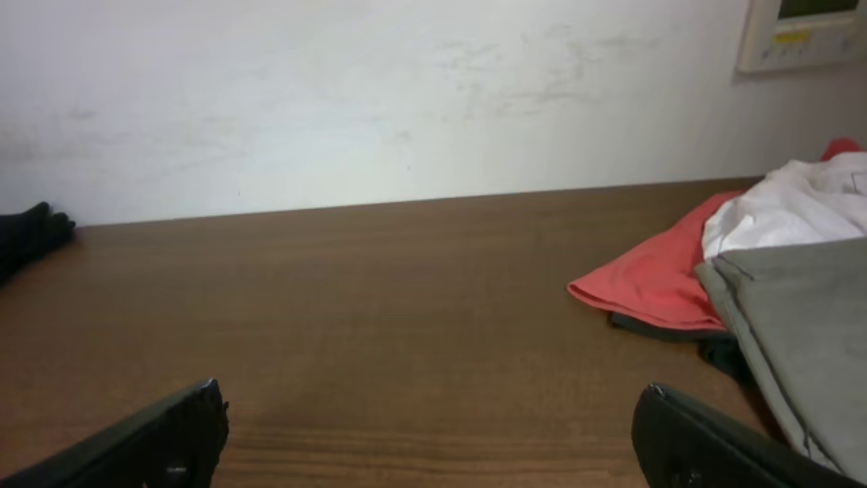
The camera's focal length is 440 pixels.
What is the remaining forward travel for the fingers to reach the red cloth seen at (x=645, y=286) in mm? No need to be exact. Reply in plain English. Close to 282 mm.
I'm aiming for the red cloth seen at (x=645, y=286): left or right from here? Reply in plain English. Right!
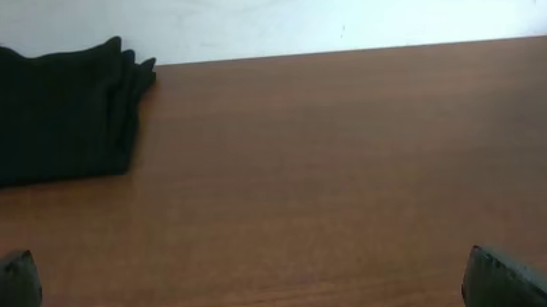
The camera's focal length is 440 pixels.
What is the remaining forward travel for the fingers to reach the dark cloth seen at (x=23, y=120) in mm? No need to be exact. Reply in plain English. Close to 348 mm.
I'm aiming for the dark cloth: left or right from here? Reply in plain English. Left!
